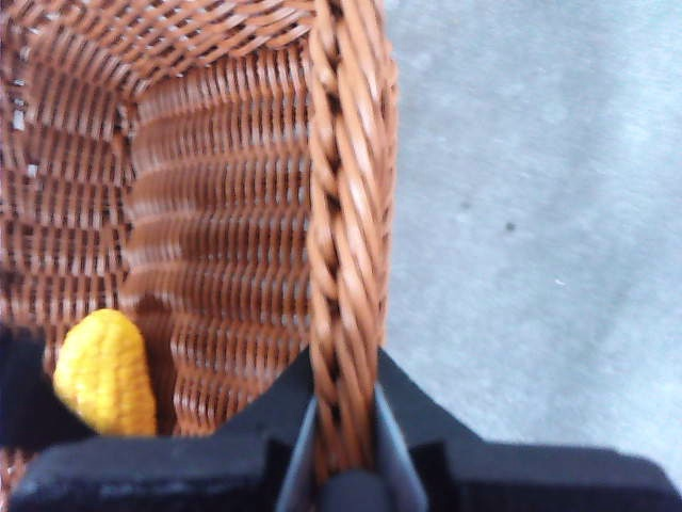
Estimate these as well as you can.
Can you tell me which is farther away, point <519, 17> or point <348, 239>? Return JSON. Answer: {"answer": "point <519, 17>"}
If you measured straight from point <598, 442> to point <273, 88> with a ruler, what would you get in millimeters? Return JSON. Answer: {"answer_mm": 212}
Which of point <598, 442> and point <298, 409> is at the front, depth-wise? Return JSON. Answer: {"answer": "point <298, 409>"}
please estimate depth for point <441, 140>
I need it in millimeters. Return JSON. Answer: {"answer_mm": 251}
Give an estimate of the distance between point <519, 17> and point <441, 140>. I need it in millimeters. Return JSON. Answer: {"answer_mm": 70}
